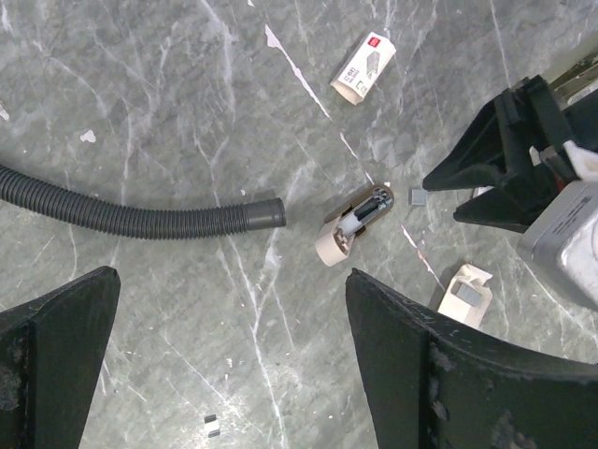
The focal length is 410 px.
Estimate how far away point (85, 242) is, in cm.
33.3
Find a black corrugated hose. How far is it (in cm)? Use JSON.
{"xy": [31, 194], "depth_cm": 30.3}
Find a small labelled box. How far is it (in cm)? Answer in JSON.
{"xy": [359, 74], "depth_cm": 33.7}
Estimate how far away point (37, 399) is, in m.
0.092
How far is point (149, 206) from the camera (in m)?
0.338
